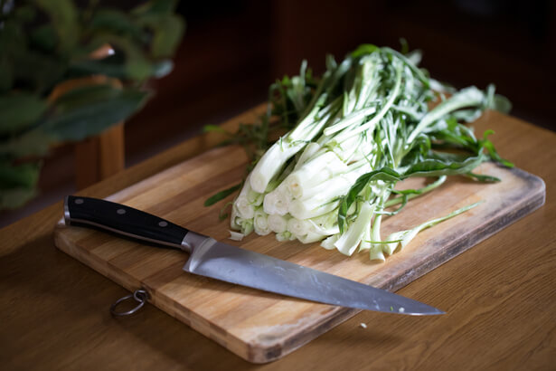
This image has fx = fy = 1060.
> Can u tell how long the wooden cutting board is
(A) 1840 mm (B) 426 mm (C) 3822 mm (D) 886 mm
(B) 426 mm
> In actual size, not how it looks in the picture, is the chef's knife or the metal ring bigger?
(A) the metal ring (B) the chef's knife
(B) the chef's knife
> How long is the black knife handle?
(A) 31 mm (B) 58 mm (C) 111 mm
(C) 111 mm
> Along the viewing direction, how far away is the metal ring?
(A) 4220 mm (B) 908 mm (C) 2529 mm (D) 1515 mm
(B) 908 mm
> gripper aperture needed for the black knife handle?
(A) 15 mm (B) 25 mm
(B) 25 mm
